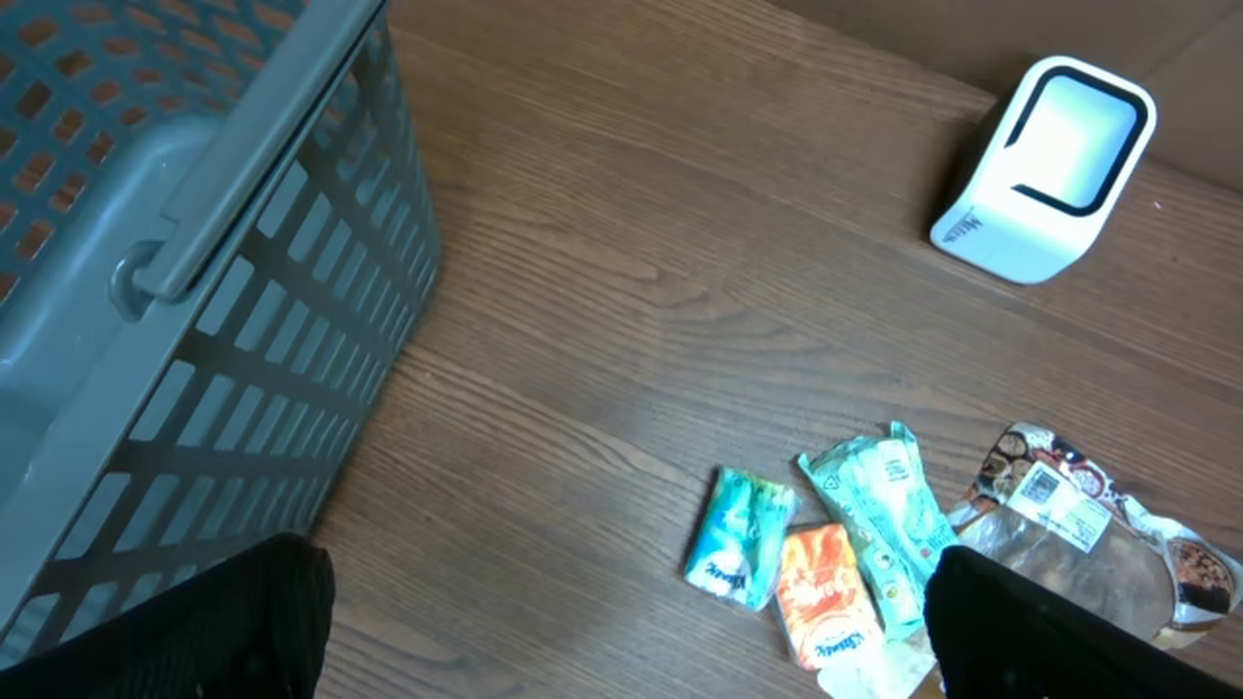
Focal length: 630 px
| estimated width of the white barcode scanner | 9 cm. |
| the orange packet grasp width | 5 cm. |
| the grey slatted basket/the white barcode scanner closer to camera | The grey slatted basket. |
